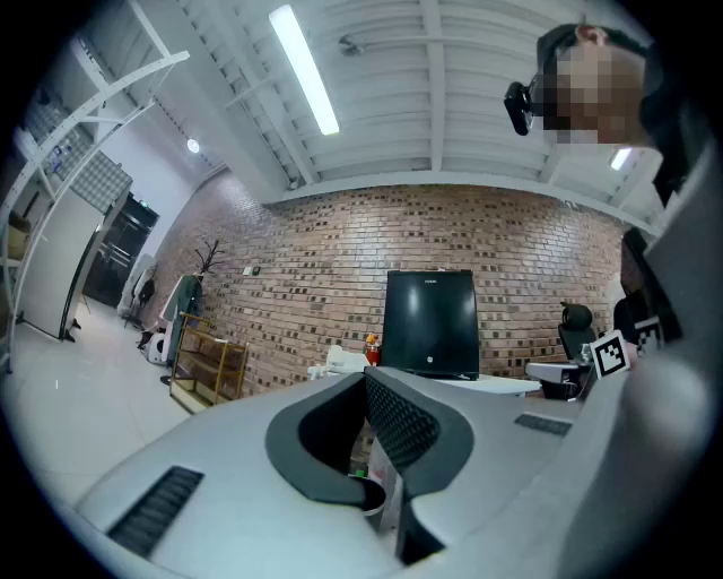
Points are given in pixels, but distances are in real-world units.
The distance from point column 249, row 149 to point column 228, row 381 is 7.9 feet.
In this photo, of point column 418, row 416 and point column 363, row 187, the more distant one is point column 363, row 187.
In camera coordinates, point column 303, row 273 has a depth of 4.7 feet.
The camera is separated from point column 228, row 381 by 3.8 feet.
